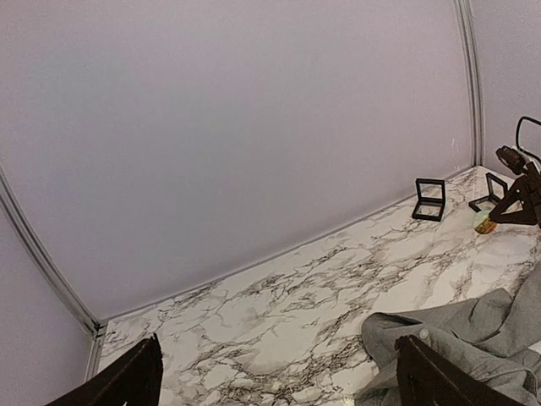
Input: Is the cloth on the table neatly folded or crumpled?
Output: The cloth is crumpled.
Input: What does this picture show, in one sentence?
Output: It shows a marble-patterned tabletop enclosed by plain panels, with a crumpled cloth, two small black frame-like stands and a dark robotic gripper at the right holding or touching a small yellowish object.
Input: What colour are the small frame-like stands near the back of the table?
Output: Black
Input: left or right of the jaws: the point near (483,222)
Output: right
